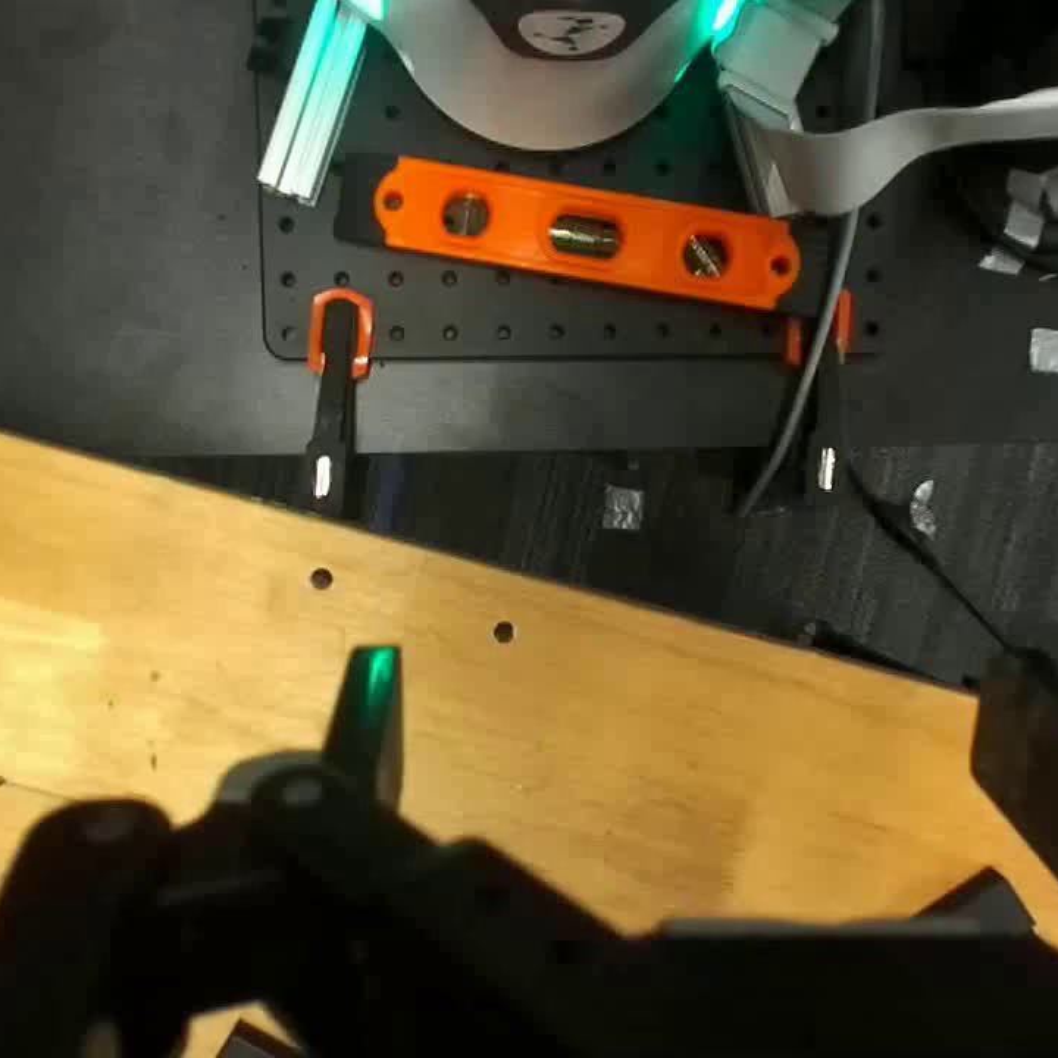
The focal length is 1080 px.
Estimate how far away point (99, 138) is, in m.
0.521
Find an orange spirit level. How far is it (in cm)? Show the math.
Location: (585, 232)
Endpoints: (343, 193), (824, 274)
Size in pixels = √((824 − 343)² + (274 − 193)²) = 488 px
Real size ≈ 22.9 cm
Distance from the camera = focal length × real size / size in pixels = 1080 × 22.9 / 488 = 50.7 cm
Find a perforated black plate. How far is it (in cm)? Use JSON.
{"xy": [428, 312], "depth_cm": 52.0}
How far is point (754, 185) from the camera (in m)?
0.496
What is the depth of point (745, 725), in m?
0.468
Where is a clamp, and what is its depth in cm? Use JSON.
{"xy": [335, 391], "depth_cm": 50.1}
